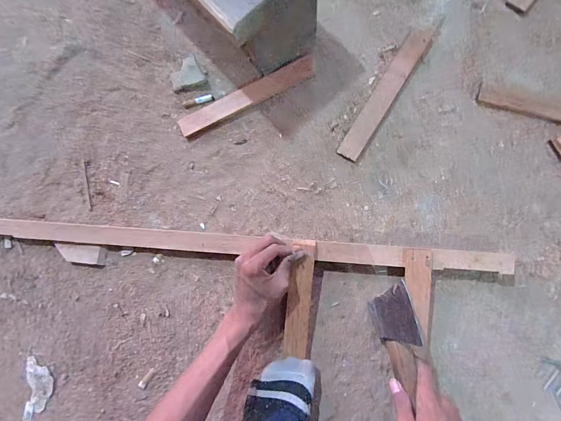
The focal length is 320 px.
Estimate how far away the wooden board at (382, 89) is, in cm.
53.3
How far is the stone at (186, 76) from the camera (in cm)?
57.0
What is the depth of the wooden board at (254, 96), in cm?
55.9
